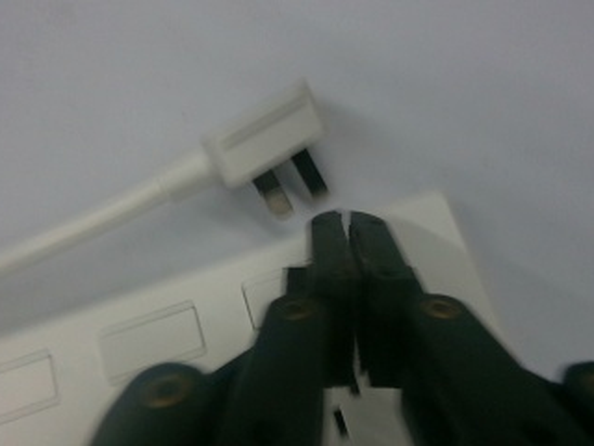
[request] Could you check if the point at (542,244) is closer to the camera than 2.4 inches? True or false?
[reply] false
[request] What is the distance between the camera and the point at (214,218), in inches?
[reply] around 5.7 inches
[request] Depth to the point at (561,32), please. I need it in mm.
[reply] around 143 millimetres
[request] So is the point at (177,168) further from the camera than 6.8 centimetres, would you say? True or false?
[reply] true
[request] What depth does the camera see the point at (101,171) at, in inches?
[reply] around 6.1 inches
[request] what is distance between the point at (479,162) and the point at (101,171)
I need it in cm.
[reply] around 13.9 centimetres
